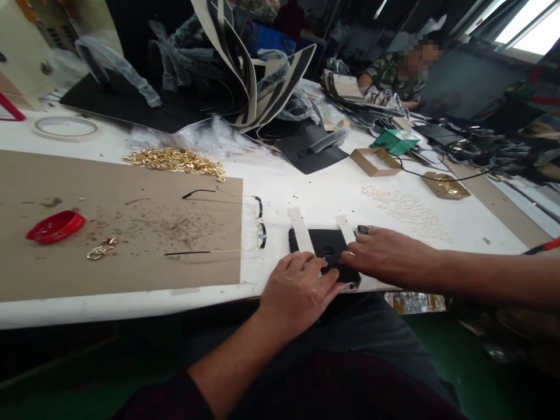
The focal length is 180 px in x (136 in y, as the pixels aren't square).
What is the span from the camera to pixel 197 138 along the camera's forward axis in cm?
47.8

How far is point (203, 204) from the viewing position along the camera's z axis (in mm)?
374

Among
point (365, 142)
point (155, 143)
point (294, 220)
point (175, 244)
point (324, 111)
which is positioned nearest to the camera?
point (175, 244)

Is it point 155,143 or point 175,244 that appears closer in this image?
point 175,244

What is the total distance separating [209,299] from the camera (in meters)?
0.258

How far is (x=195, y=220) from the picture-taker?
0.345 meters

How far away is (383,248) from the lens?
0.729 feet

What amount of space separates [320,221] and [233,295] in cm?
24.4

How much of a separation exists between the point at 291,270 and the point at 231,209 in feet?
0.653

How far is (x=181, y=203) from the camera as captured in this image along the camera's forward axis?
363mm

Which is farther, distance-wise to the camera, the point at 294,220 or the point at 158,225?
the point at 294,220

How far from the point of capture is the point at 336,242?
366mm

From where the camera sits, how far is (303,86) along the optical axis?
956 mm

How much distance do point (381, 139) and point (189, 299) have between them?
89.4 centimetres

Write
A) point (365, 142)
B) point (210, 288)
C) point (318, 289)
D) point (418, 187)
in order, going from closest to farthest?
point (318, 289)
point (210, 288)
point (418, 187)
point (365, 142)

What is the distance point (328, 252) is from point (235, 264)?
0.171m

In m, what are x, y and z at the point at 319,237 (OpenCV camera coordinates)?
(0.081, 0.076, 0.366)

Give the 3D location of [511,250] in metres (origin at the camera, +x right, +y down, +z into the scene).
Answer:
(0.755, 0.179, 0.547)

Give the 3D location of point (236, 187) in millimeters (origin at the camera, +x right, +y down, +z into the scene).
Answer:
(-95, -69, 425)

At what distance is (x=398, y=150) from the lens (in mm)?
827

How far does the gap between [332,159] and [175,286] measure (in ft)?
1.949

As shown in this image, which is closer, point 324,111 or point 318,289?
point 318,289

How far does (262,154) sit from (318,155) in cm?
18.9
